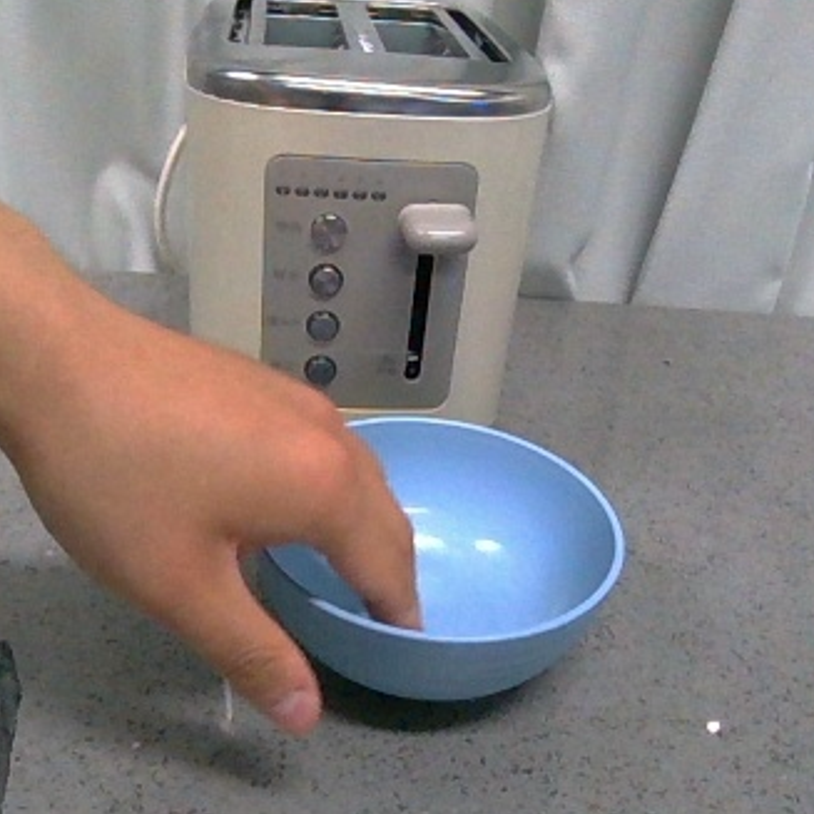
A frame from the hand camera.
Looking down the gripper's axis, the fingertips are behind the blue bowl near (491, 546) by 276 millimetres.
Right now, the toaster near (367, 207) is 335 millimetres from the gripper tips.
